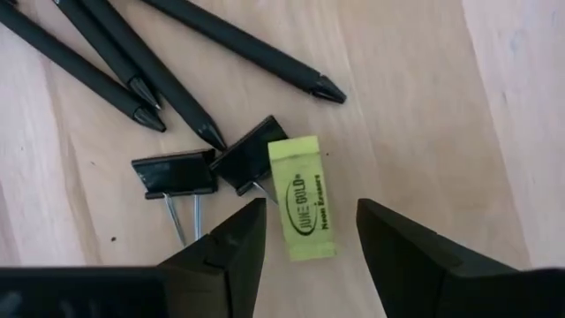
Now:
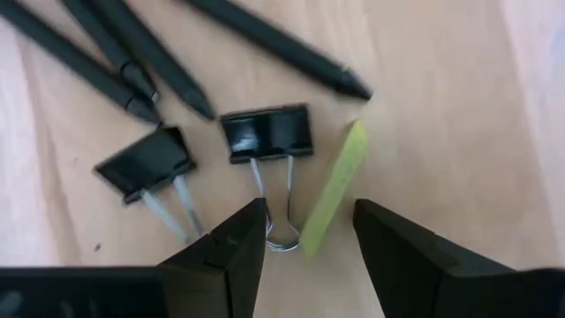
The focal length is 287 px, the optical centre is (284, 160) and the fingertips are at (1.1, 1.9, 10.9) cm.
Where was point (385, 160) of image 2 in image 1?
[361, 157]
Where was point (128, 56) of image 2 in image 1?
[134, 72]
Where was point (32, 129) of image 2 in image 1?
[55, 136]
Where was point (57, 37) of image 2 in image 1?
[71, 56]
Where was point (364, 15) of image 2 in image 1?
[337, 22]
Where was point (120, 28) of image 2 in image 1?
[126, 48]
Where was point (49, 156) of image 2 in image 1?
[71, 160]
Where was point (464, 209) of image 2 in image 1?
[435, 198]
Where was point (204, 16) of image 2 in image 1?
[197, 34]
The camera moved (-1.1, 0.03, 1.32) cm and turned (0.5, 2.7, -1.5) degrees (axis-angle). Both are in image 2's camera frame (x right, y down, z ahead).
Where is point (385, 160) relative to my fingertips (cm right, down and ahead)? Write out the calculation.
Match in image 1: (361, 157)
Lens distortion: small
Without the rotation = (361, 157) rotated by (-0.5, -2.7, 1.5) degrees = (347, 161)
Disparity in x = 347 - 385 = -38 px
Pixels from centre = 347 - 284 = 63 px
Depth = (focal length * move right - pixels from centre * move ahead) / disparity = (287 * (-1.1) - 63 * 1.32) / (-38) = (-315.7 - 83.16) / (-38) = -398.86 / (-38) = 10.5 cm
Right of the camera = (x - centre x) * depth / focal length = (385 - 284) * 10.5 / 287 = 3.7 cm
Down from the camera = (y - centre y) * depth / focal length = (160 - 160) * 10.5 / 287 = 0.0 cm
From the fingertips = (right, down, depth) - fingertips = (3.7, 0.0, 10.5) - (1.1, 1.9, 10.9) = (2.6, -1.9, -0.4) cm
Is that point where the fingertips would close? no
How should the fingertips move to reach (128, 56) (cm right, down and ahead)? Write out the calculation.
Match in image 1: (134, 72)
Lens distortion: small
Without the rotation = (134, 72) rotated by (-0.5, -2.7, 1.5) degrees = (119, 68)
Disparity in y = 68 - 56 = 12 px
Pixels from centre = 68 - 160 = -92 px
Depth = (focal length * move down - pixels from centre * move ahead) / disparity = (287 * 0.03 - (-92) * 1.32) / 12 = (8.61 - (-121.44)) / 12 = 130.05 / 12 = 10.8 cm
Right of the camera = (x - centre x) * depth / focal length = (128 - 284) * 10.8 / 287 = -5.9 cm
Down from the camera = (y - centre y) * depth / focal length = (56 - 160) * 10.8 / 287 = -3.9 cm
From the fingertips = (right, down, depth) - fingertips = (-5.9, -3.9, 10.8) - (1.1, 1.9, 10.9) = (-7.0, -5.8, -0.1) cm
Is that point where the fingertips would close? no
